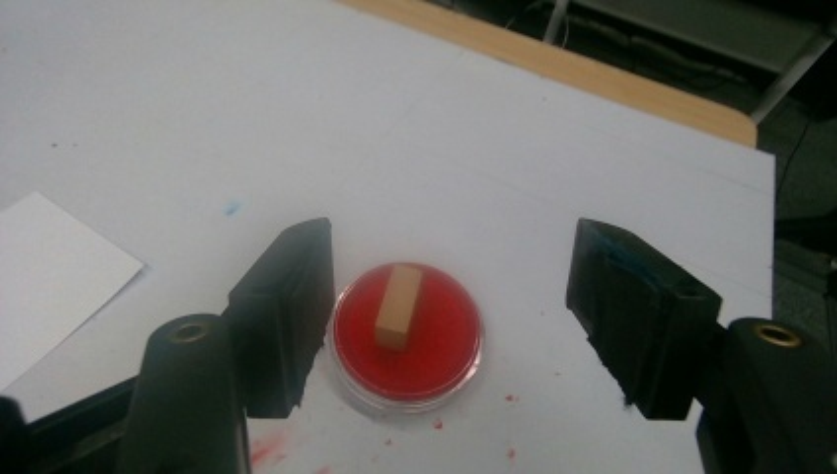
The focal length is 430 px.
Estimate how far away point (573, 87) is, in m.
0.387
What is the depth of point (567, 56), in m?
0.451
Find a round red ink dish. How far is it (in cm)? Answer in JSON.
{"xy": [405, 380], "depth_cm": 20.1}
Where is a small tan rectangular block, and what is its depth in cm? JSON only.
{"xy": [393, 320], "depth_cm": 19.4}
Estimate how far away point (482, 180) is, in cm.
30.6
